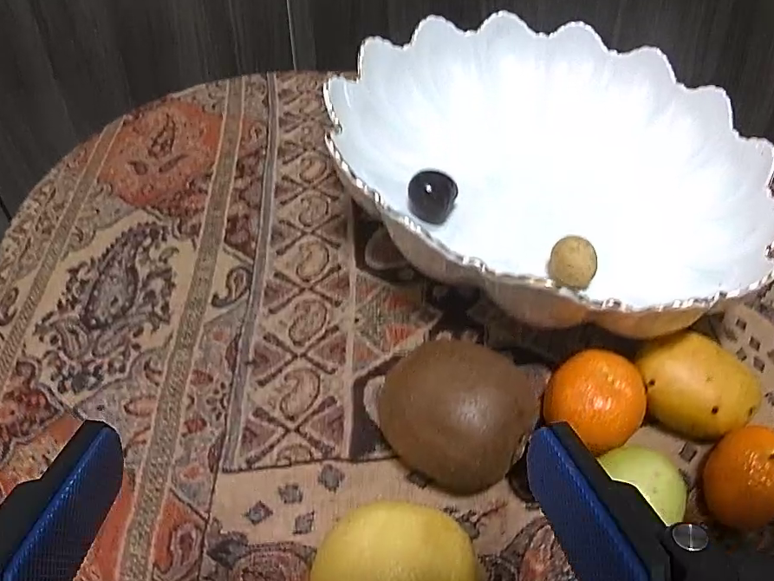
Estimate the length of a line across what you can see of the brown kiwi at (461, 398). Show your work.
Actual size ≈ 5.3 cm
Edge pixels: (419, 472), (489, 350)
Size in the image = √((489 - 419)² + (472 - 350)²) = 141 px
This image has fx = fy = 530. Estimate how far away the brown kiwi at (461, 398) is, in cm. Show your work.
Depth = focal length × actual size / size in the image = 530 × 5.3 / 141 = 19.9 cm
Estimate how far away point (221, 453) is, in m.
0.219
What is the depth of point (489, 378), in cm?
18.7
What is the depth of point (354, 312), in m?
0.268
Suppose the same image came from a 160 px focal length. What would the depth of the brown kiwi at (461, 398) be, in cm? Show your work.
Depth = focal length × actual size / size in the image = 160 × 5.3 / 141 = 6.0 cm
